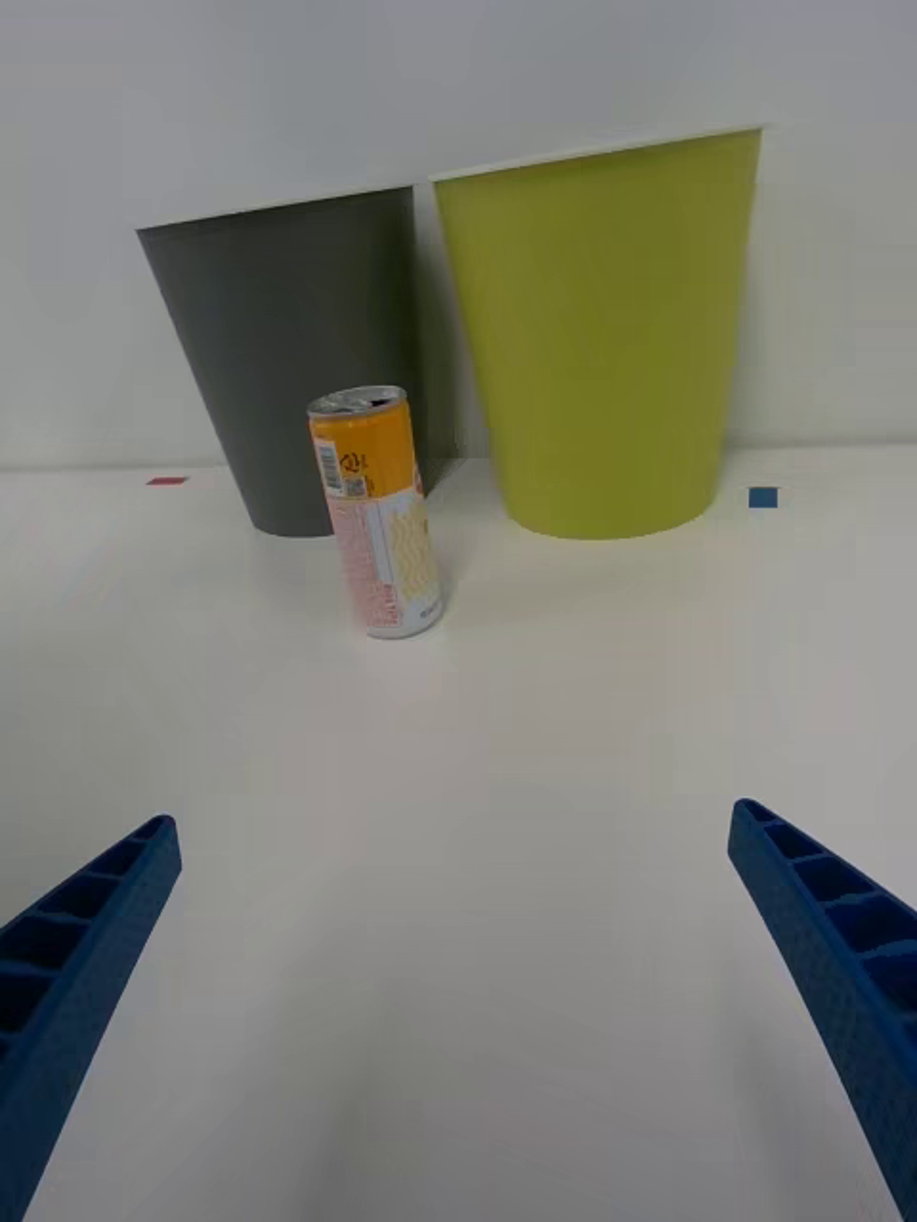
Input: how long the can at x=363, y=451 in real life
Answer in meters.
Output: 0.140 m
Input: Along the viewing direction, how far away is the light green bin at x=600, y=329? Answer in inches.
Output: 16.9 in
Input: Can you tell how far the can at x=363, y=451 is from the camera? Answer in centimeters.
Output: 37.5 cm
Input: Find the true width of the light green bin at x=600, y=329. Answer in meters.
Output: 0.165 m
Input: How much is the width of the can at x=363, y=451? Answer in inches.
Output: 2.0 in
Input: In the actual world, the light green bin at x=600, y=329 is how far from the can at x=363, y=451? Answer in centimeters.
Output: 16.3 cm
